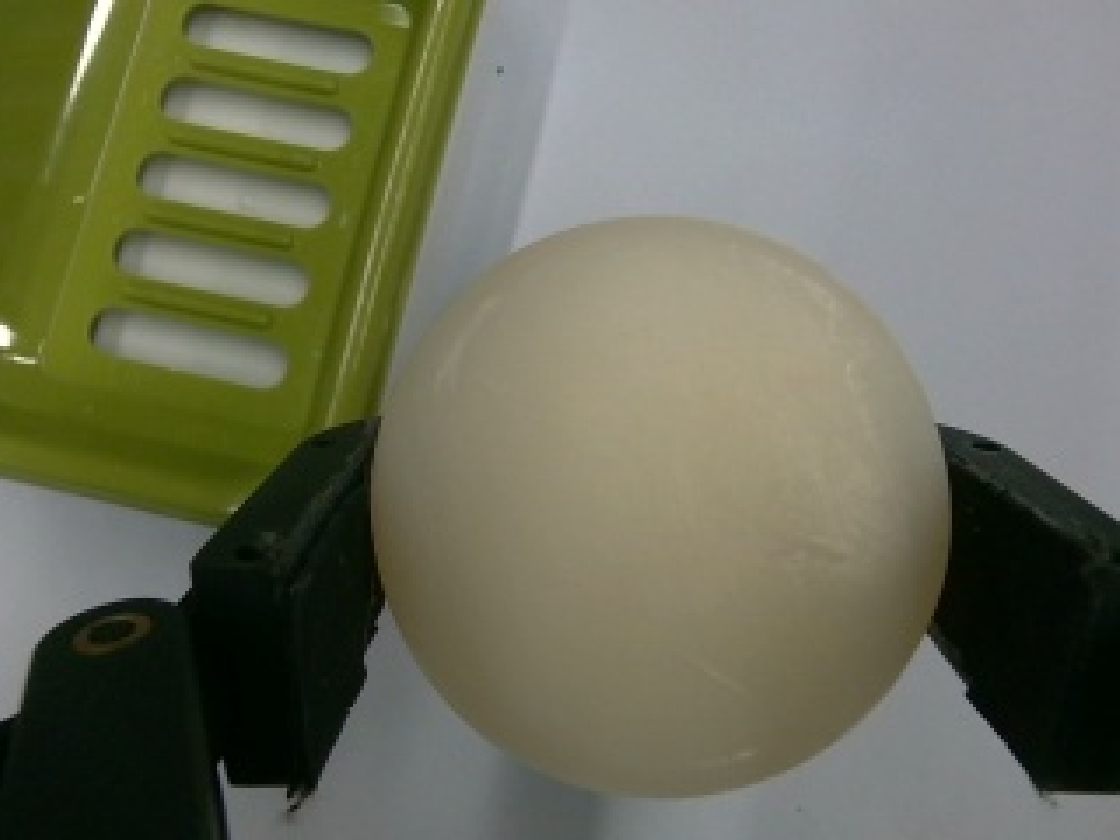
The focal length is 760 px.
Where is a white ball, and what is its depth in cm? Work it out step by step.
Position in the image: (663, 481)
Edges: (659, 218), (659, 792)
Size in pixels = 792 − 218 = 574 px
True size ≈ 5.9 cm
Distance = focal length × true size ÷ size in pixels = 760 × 5.9 ÷ 574 = 7.8 cm
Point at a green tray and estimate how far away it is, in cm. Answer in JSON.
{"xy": [120, 316], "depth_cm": 16.0}
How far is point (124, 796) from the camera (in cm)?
4.9
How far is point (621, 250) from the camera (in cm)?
7.9
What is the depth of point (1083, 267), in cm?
16.4
